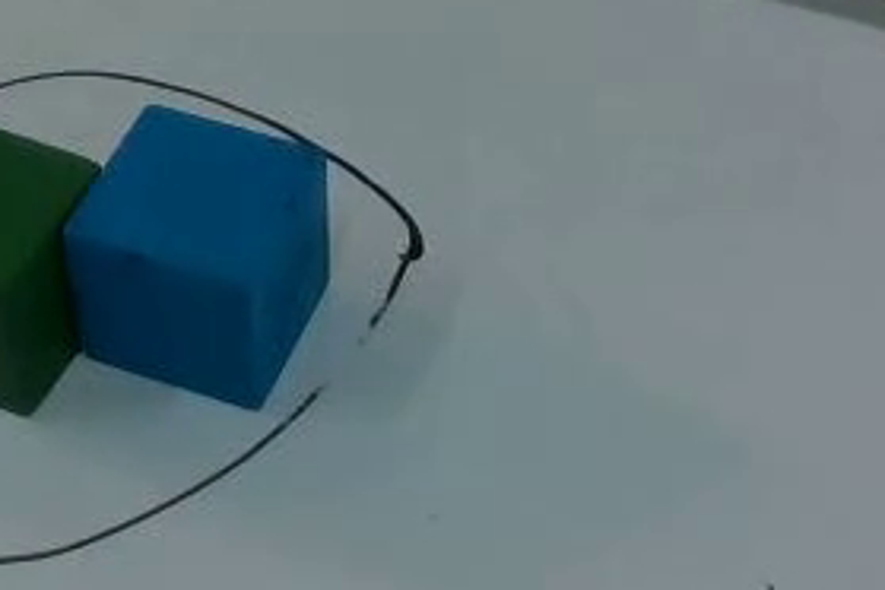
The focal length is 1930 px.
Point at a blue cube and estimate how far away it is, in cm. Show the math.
Position in the image: (201, 236)
Opposite edges: (157, 380), (235, 128)
Apparent size = sqrt((235 - 157)**2 + (380 - 128)**2) = 264 px
True size ~ 6.6 cm
Depth = focal length * true size / apparent size = 1930 * 6.6 / 264 = 48.2 cm
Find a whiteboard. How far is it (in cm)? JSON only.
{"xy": [772, 410], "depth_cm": 48.0}
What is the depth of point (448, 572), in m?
0.453
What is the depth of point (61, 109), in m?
0.570
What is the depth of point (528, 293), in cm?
51.1
